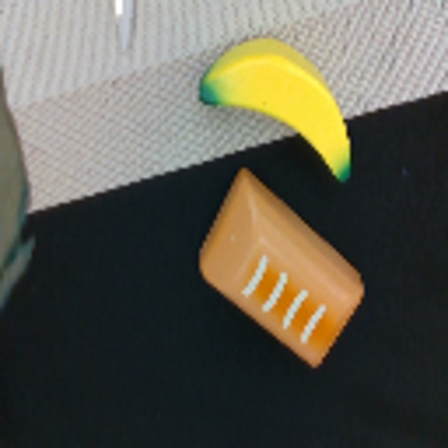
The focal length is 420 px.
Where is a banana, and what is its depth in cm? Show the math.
Position in the image: (288, 99)
Edges: (221, 60), (346, 130)
Apparent size = sqrt((346 - 221)^2 + (130 - 60)^2) = 143 px
Actual size: about 6.5 cm
Distance from the camera = focal length * actual size / apparent size = 420 * 6.5 / 143 = 19.1 cm
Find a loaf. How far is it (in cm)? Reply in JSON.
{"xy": [281, 267], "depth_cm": 22.2}
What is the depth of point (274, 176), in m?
0.235
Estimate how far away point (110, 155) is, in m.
0.231
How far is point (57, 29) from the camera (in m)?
0.213
